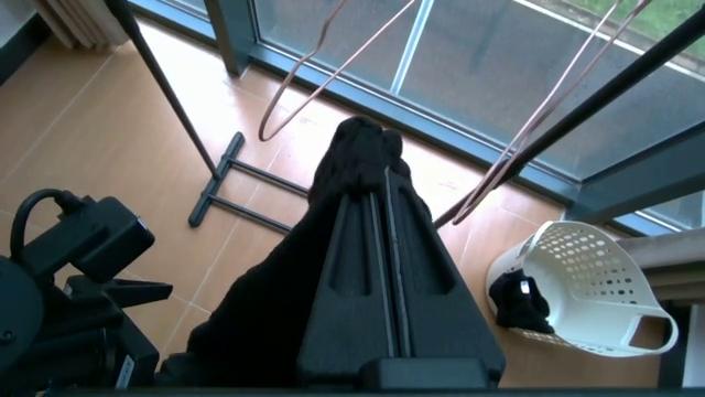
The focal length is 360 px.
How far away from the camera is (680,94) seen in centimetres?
93.2

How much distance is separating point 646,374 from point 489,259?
0.71m

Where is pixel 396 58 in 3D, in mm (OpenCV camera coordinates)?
(161, -497, 1252)

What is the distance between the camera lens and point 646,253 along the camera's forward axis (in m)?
1.19

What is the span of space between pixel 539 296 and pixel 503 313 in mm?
113

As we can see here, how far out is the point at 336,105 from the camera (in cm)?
147.5

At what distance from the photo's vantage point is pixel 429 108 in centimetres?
142.9

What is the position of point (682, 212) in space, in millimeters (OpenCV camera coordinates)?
(1245, 44, 1322)

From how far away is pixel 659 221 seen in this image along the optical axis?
4.626ft

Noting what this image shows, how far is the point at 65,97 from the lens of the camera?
4.455ft

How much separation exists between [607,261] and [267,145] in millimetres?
1251

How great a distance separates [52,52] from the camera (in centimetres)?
141.0

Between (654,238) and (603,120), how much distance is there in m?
0.45

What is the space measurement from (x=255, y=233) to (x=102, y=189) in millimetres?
568

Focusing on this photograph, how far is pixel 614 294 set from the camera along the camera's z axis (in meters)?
1.14

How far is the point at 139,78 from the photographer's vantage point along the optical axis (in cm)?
141.2

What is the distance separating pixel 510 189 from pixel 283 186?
3.027ft

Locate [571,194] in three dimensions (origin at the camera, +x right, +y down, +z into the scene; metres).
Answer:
(0.892, -0.023, 1.431)
